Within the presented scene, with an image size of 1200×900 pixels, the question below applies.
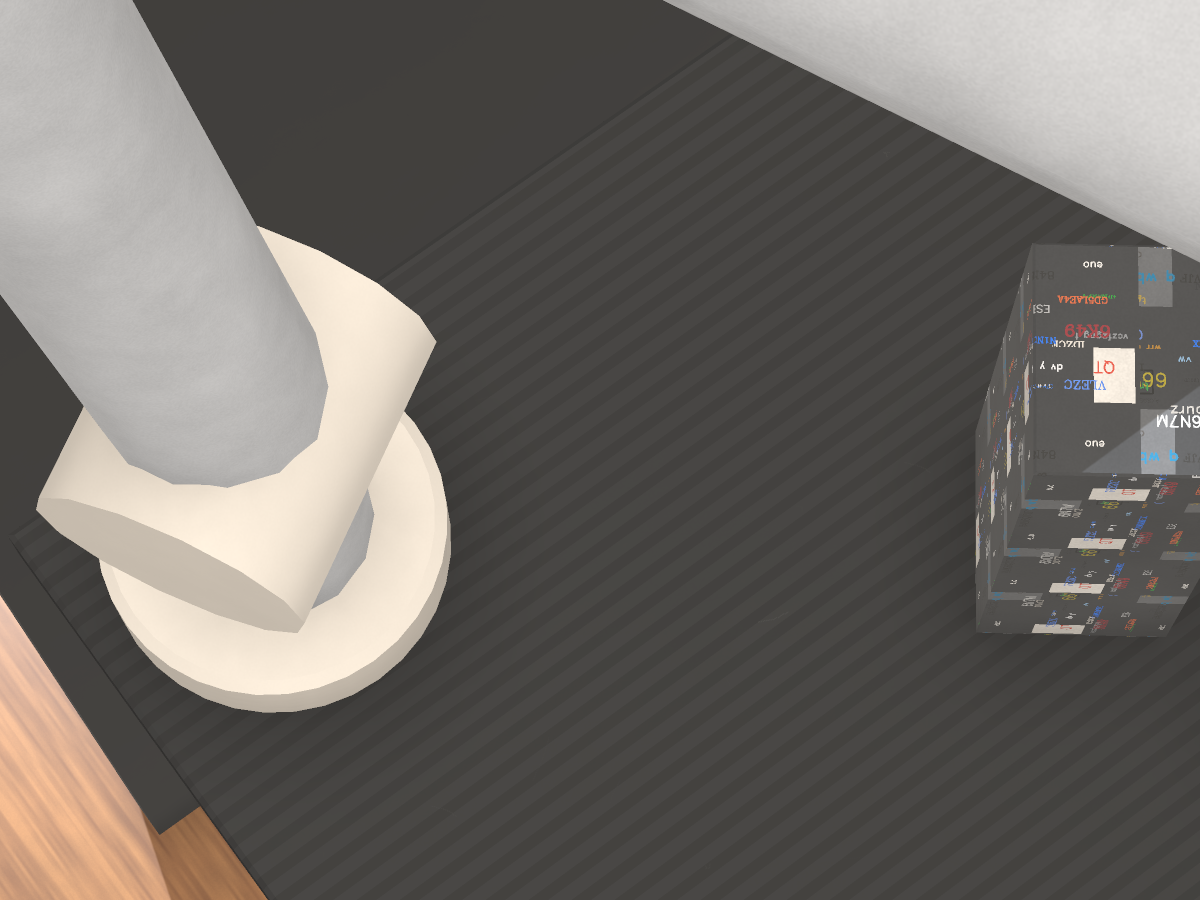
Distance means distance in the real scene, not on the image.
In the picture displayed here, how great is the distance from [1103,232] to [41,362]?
395mm

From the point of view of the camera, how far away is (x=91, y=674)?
1760 mm

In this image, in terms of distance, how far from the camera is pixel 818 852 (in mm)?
1258

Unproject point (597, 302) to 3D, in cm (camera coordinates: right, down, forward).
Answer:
(-0.1, -5.2, 131.4)

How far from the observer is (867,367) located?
4.287 feet

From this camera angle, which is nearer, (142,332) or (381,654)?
(142,332)

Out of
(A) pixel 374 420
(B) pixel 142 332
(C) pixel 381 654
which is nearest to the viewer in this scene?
(B) pixel 142 332

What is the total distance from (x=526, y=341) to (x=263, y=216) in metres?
0.150

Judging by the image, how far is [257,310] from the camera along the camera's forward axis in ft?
3.389

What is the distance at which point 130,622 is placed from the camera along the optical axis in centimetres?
124.9

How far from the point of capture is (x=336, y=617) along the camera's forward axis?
4.090 ft

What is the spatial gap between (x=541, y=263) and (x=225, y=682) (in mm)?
193

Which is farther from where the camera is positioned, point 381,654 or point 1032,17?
point 381,654

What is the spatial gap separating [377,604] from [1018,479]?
0.767ft

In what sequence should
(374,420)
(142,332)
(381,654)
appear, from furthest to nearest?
(381,654)
(374,420)
(142,332)

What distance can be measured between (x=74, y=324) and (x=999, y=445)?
0.352m

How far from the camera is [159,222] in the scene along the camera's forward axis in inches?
37.29

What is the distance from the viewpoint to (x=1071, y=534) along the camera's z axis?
1154mm

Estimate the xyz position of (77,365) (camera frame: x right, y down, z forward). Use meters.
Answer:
(-0.142, -0.023, 1.013)

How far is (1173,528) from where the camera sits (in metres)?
1.144

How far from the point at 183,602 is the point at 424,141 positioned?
10.89 inches

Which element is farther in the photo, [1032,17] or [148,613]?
[148,613]

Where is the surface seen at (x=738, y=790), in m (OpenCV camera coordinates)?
(0.047, 0.116, 1.264)
